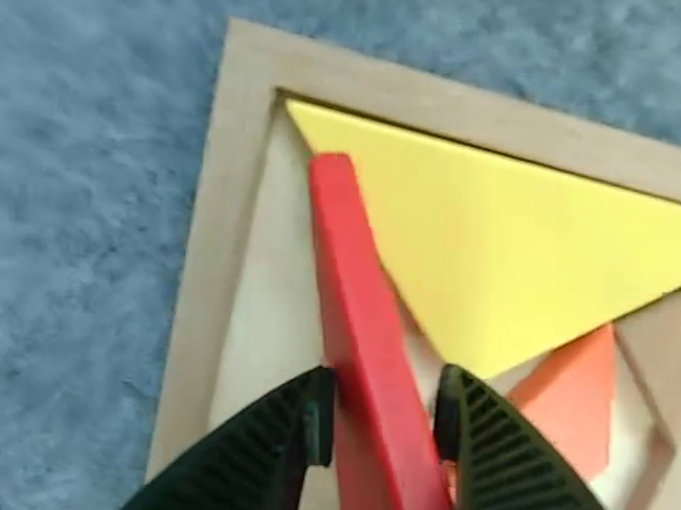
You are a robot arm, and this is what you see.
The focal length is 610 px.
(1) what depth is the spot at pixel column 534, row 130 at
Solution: Around 4.3in
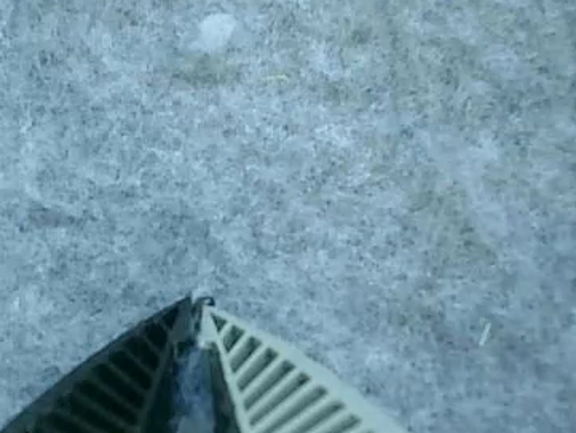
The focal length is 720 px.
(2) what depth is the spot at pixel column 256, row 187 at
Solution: Around 5.3in
